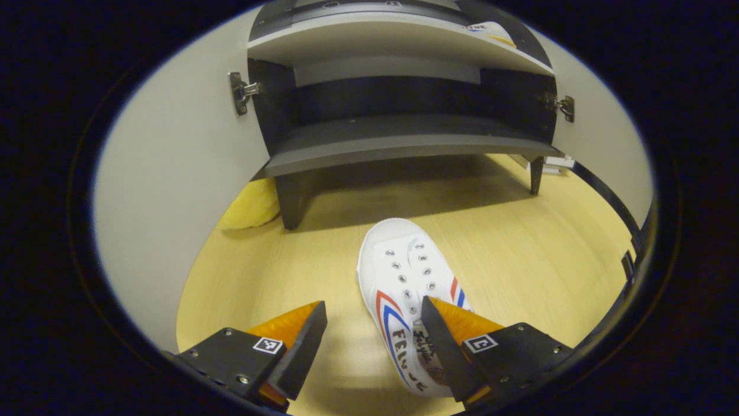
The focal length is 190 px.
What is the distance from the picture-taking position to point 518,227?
9.02 inches

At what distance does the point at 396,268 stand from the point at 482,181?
0.290m

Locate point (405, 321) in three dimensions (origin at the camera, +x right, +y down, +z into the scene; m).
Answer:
(0.031, 0.111, 0.133)

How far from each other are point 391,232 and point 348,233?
0.244ft

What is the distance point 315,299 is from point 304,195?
0.227 m

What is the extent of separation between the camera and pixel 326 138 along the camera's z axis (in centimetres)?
24.2

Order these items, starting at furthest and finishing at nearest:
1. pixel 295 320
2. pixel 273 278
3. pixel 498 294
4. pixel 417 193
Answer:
1. pixel 417 193
2. pixel 273 278
3. pixel 498 294
4. pixel 295 320

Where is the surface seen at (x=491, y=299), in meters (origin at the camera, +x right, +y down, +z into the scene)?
(0.138, 0.117, 0.156)

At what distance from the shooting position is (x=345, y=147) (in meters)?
0.203

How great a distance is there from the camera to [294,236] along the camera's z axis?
27.0 centimetres

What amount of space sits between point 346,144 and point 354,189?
0.145 metres

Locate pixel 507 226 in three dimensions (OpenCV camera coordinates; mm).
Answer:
(213, 31, 234)

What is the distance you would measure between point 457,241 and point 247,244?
1.080 feet

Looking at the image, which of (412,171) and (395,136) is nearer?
(395,136)

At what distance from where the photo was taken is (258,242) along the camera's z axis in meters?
0.270

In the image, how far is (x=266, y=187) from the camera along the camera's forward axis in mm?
258

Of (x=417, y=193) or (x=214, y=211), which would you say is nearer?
(x=214, y=211)

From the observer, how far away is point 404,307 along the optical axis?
0.144 meters

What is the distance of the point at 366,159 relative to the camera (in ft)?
0.655

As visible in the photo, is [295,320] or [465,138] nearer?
[295,320]

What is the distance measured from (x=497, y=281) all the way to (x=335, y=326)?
19.7 cm

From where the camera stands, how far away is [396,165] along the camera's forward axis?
399 millimetres

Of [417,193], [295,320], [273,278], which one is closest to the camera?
[295,320]
